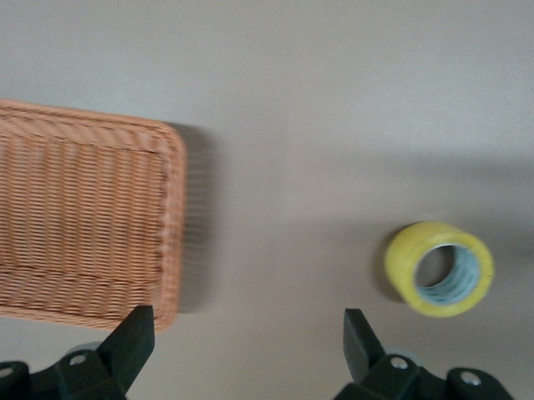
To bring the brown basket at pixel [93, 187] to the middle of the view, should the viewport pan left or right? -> Left
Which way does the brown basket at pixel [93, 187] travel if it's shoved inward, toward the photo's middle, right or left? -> Right
